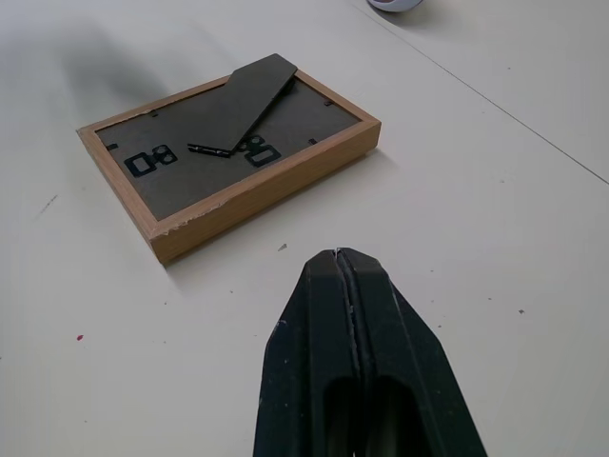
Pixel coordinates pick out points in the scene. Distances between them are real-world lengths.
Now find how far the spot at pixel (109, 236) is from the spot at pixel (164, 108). 9.8 centimeters.
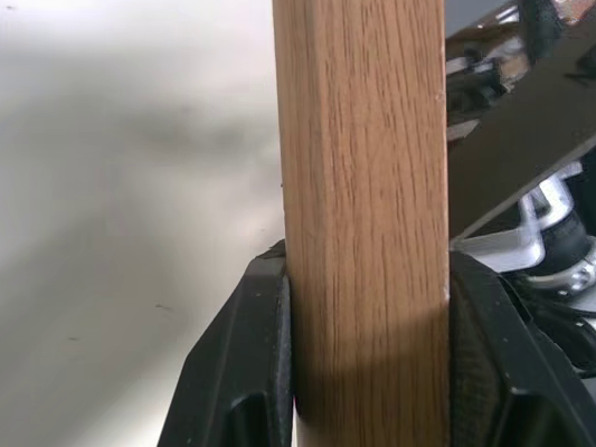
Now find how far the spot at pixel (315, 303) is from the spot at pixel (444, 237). 2.4 centimeters.
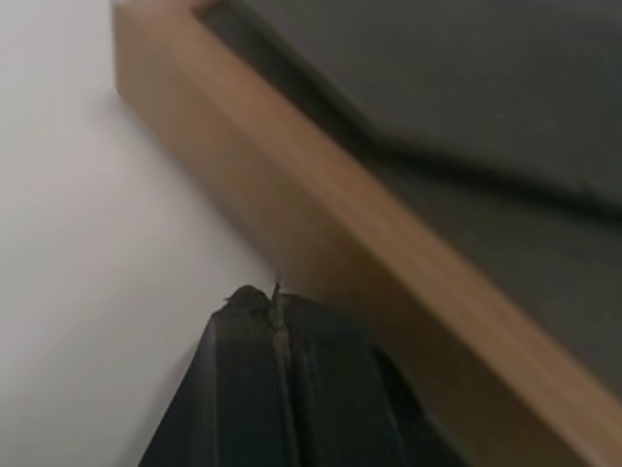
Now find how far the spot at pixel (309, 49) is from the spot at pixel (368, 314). 4.3 centimeters.
